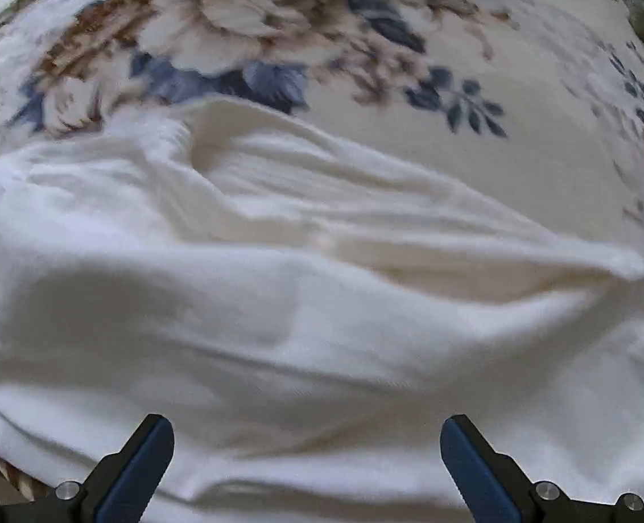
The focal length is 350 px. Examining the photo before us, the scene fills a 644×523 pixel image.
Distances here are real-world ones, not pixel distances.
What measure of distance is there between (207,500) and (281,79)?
0.817 ft

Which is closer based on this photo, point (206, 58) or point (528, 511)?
point (528, 511)

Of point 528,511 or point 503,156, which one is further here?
point 503,156

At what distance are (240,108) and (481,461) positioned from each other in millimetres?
213

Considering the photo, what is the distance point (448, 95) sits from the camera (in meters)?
0.196

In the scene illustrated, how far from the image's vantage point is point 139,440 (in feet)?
0.268

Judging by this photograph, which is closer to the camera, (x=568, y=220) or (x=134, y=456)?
(x=134, y=456)

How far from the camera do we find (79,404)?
0.488 feet

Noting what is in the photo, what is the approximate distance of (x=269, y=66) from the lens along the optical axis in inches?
8.12

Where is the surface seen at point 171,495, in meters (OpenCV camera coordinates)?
(-0.079, 0.120, 0.137)

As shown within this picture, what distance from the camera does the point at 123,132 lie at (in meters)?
0.197

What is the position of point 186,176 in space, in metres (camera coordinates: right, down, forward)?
(-0.076, -0.051, 0.184)

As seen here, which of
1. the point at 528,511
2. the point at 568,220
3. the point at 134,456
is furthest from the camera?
the point at 568,220

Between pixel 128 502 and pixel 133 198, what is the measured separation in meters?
0.172

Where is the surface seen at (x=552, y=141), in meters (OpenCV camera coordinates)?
(0.156, -0.088, 0.188)

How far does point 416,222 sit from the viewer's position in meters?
0.183

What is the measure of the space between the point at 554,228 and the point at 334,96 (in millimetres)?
156

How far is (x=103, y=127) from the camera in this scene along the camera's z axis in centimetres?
19.9

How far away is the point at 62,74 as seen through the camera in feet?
0.693

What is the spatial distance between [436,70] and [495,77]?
4.4 centimetres

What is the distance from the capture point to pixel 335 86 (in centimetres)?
19.7

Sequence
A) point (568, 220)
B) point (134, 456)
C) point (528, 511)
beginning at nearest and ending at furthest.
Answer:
point (528, 511), point (134, 456), point (568, 220)

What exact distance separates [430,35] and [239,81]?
141 millimetres
